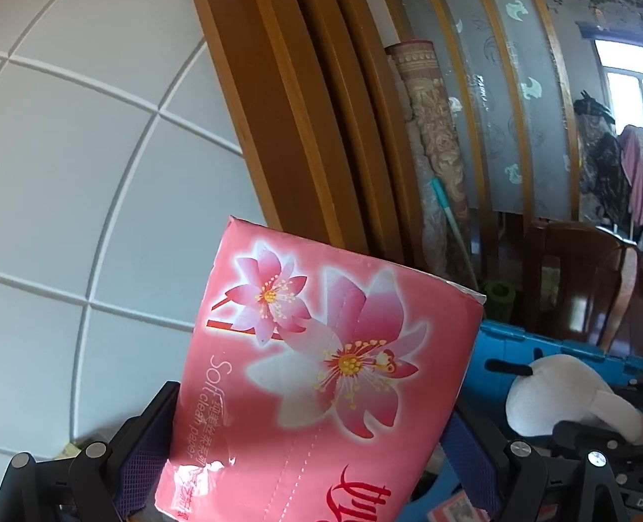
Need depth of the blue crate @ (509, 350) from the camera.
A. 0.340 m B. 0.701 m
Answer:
A.
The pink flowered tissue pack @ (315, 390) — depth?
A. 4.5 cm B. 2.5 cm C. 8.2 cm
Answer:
C.
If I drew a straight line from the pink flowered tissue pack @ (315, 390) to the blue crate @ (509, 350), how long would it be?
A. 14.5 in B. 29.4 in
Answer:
A.
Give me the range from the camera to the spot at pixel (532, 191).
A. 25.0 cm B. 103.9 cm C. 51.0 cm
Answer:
B.
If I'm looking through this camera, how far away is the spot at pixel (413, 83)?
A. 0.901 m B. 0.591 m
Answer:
A.
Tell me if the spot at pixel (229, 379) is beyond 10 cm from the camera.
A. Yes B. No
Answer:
B.
